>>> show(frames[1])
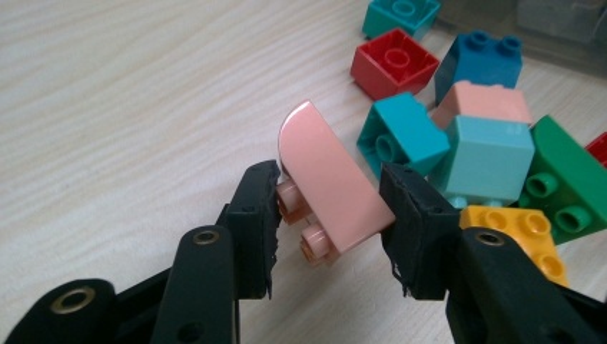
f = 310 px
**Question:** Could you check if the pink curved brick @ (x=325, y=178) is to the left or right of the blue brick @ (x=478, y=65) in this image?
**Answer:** left

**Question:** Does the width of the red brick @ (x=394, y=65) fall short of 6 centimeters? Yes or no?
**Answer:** Yes

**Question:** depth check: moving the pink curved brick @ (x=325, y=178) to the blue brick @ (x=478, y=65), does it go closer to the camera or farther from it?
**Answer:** farther

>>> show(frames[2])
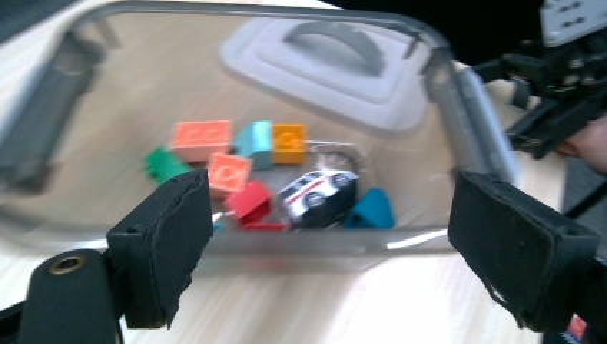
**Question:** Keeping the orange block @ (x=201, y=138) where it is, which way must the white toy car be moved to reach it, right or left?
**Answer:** left

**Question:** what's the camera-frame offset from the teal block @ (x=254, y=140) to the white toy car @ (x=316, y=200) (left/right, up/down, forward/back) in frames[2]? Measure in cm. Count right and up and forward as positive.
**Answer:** 5.2, -4.8, -3.5

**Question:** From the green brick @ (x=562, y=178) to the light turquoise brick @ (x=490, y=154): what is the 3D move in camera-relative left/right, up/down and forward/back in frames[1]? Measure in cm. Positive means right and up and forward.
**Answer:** -2.5, 1.0, 0.5

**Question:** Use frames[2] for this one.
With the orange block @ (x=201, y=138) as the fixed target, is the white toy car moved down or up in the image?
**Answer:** up

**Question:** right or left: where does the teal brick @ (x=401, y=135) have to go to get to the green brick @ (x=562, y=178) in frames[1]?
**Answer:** right

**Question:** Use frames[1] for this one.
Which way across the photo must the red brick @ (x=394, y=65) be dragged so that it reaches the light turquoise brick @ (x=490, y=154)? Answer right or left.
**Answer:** right

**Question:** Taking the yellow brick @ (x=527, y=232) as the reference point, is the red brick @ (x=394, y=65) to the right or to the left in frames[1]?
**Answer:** left

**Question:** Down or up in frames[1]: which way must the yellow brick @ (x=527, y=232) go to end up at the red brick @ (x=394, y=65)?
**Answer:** up

